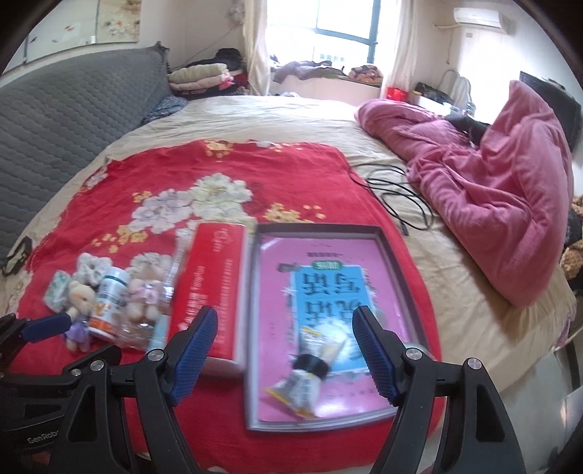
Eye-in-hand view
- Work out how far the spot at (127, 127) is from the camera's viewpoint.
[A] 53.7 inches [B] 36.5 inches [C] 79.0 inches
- B
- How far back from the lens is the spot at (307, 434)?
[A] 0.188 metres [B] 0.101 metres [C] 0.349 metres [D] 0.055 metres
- A
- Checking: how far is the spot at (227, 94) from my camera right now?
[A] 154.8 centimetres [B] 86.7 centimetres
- A
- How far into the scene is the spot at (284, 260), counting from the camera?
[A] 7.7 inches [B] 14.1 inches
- B
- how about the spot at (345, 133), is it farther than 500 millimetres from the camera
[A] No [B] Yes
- B
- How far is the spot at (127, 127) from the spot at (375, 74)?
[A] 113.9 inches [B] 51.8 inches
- A
